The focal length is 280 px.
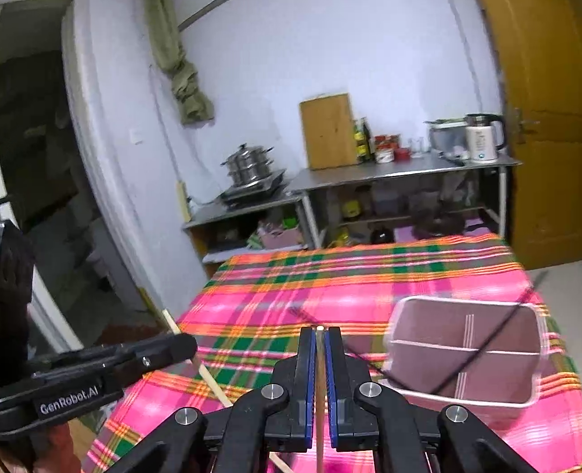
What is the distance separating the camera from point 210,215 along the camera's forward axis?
4.944 feet

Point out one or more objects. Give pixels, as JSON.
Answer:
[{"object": "clear divided holder", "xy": [462, 353]}]

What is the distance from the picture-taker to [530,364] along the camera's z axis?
15.5cm

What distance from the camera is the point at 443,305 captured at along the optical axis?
0.24 meters

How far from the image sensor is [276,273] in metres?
0.67

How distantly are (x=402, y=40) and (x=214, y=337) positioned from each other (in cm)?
172.3

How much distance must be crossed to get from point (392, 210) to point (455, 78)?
0.93 metres

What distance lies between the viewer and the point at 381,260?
0.59m

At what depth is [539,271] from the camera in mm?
1176

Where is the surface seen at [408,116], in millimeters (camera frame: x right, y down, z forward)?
(662, -721, 1418)

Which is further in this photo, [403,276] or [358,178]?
[358,178]

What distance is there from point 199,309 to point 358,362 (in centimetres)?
58.9

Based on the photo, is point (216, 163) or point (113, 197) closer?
point (113, 197)

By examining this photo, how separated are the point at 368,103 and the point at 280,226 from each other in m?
0.88

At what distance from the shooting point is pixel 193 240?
158.4 centimetres

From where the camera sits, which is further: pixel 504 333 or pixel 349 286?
pixel 349 286

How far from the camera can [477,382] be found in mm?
191

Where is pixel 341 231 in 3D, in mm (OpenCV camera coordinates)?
(308, -32, 1673)
